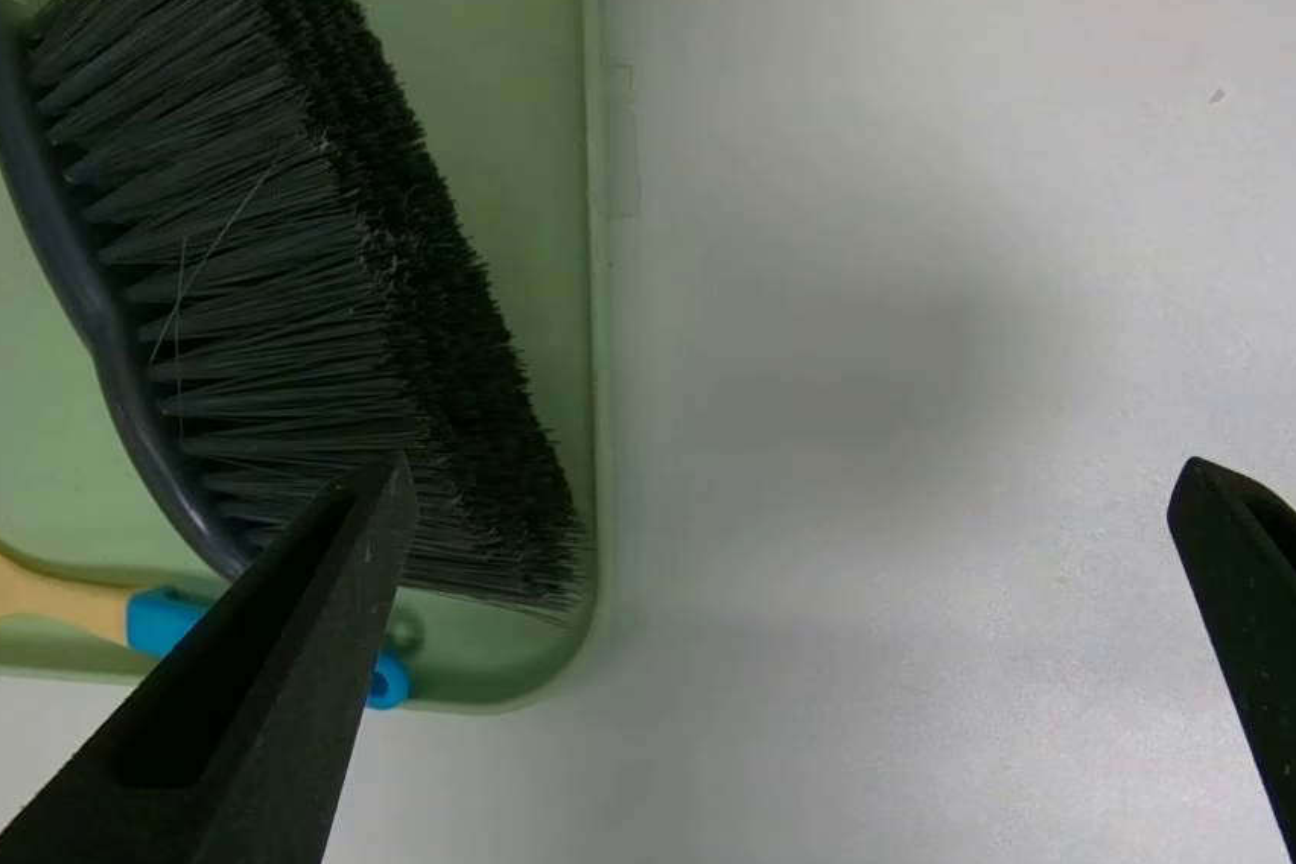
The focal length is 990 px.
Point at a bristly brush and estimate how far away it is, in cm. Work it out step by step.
Pixel: (265, 274)
Edge pixels: (94, 362), (433, 167)
Apparent size = √((433 - 94)² + (362 - 167)²) = 391 px
Actual size ≈ 7.8 cm
Distance = focal length × actual size / apparent size = 990 × 7.8 / 391 = 19.7 cm
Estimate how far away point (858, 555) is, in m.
0.22
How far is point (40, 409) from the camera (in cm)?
25.1
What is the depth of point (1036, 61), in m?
0.20
